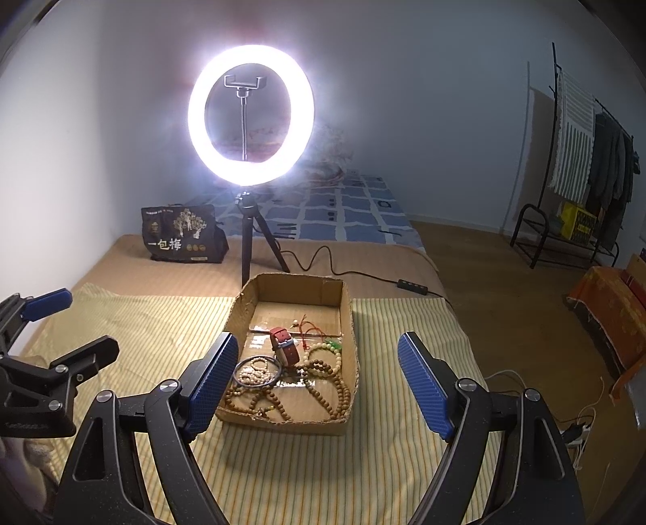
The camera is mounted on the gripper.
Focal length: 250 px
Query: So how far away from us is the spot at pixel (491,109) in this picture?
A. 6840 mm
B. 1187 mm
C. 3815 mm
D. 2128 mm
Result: B. 1187 mm
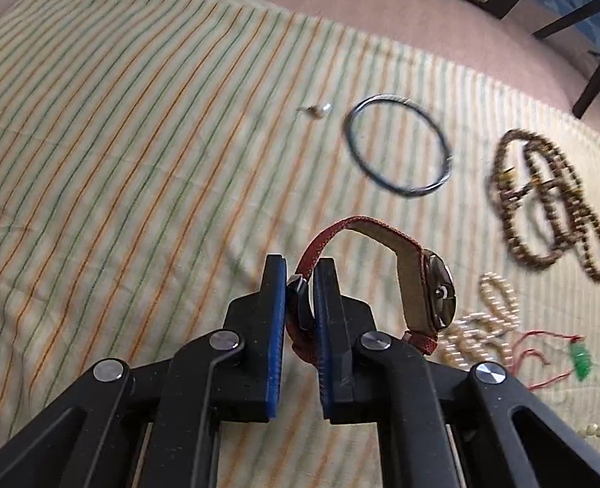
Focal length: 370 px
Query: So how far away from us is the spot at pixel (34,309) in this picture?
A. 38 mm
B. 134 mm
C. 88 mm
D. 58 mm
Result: B. 134 mm
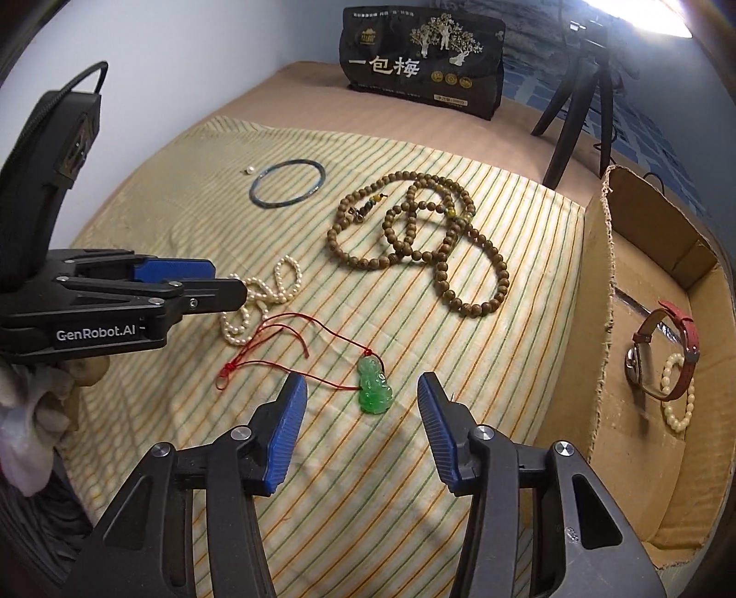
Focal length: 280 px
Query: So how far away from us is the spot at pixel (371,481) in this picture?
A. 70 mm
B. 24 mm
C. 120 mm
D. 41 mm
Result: C. 120 mm
